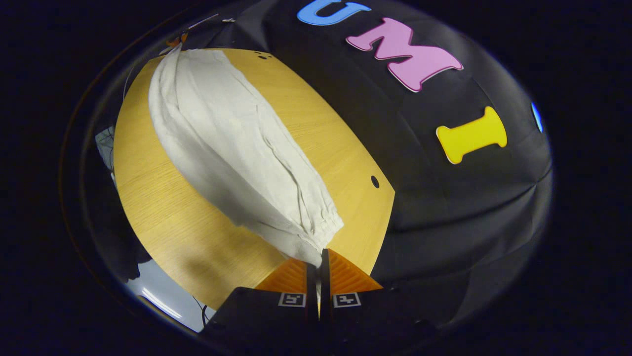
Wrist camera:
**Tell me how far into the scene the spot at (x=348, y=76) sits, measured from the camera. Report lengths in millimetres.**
About 481 millimetres.

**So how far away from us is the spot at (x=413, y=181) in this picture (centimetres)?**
About 64.1 centimetres.

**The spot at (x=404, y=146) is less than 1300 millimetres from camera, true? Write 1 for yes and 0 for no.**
1

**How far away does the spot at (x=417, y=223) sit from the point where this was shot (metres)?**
About 0.675 metres.

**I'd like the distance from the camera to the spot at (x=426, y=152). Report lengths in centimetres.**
About 51.8 centimetres.

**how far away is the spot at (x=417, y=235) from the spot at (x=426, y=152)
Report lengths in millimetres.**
About 464 millimetres.

